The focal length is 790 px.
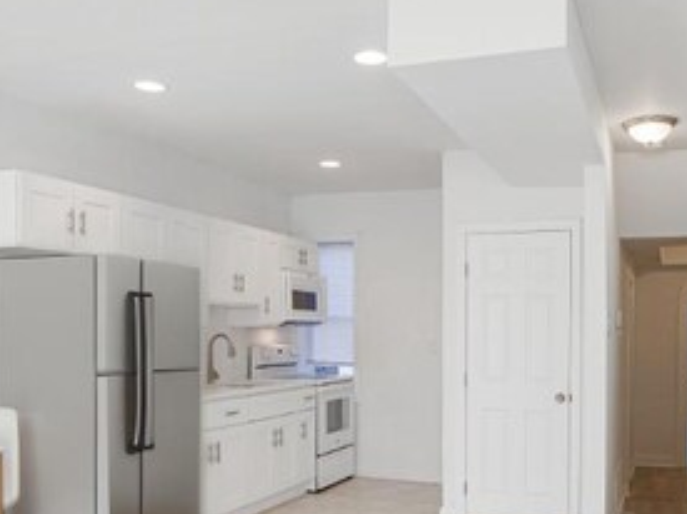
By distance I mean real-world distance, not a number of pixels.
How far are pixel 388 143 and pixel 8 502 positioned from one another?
3.18m

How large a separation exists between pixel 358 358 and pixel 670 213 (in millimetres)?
2899

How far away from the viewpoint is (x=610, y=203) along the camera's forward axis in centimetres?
494

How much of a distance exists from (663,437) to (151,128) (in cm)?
606

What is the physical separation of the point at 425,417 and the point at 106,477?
3460 mm

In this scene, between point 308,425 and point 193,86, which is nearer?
point 193,86

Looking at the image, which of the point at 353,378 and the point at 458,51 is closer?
the point at 458,51

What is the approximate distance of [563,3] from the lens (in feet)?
9.13

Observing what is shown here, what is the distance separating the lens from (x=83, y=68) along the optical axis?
4.05 metres

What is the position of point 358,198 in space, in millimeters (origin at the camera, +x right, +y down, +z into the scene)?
(154, -511, 7234)

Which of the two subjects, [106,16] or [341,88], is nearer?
[106,16]

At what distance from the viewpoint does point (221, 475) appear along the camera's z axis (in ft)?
16.7

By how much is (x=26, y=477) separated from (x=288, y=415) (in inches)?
90.1

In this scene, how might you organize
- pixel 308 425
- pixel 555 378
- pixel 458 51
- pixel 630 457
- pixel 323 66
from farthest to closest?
pixel 630 457
pixel 308 425
pixel 555 378
pixel 323 66
pixel 458 51

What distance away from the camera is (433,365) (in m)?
6.74

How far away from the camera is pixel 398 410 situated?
22.3 feet

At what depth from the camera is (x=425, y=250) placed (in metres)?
6.91

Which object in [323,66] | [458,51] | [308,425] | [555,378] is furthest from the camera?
[308,425]

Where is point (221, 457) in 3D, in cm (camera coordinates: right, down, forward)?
(-79, 132, 507)

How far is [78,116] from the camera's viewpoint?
4890 mm

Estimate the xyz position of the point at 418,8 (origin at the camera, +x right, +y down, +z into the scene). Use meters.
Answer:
(0.29, -0.91, 3.03)

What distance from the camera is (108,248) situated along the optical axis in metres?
4.75

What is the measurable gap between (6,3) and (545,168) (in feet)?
9.50
